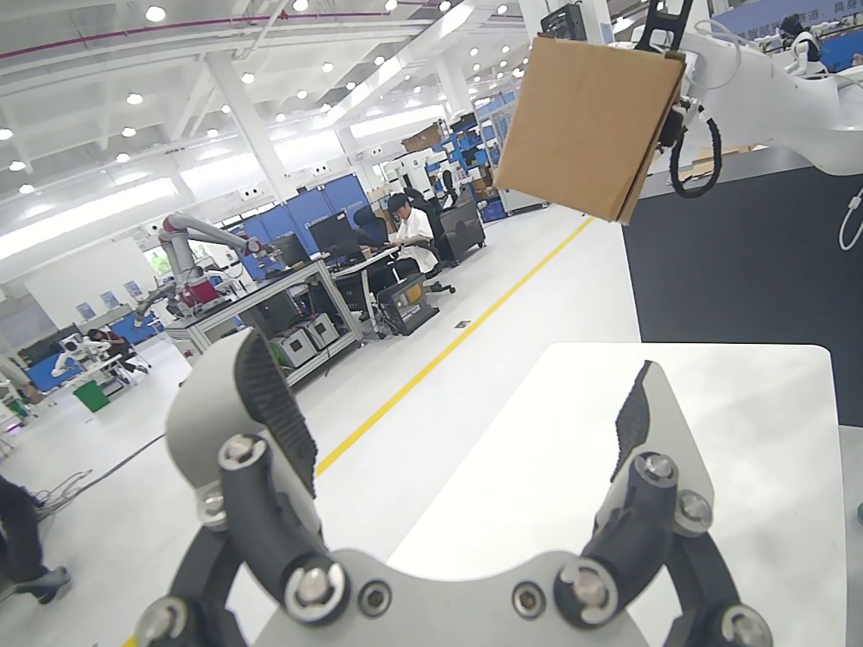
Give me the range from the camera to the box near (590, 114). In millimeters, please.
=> approx. 184 mm
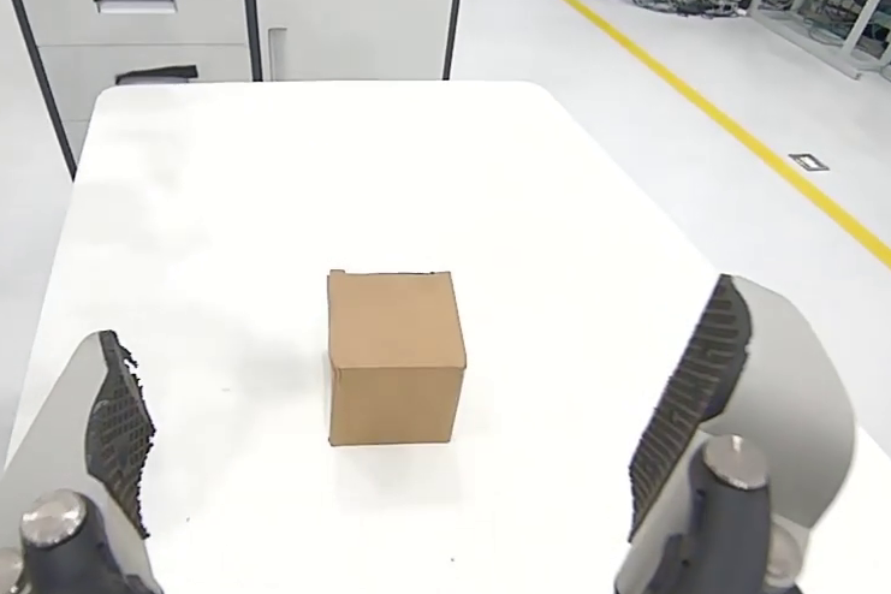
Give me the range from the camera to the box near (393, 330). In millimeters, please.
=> approx. 349 mm
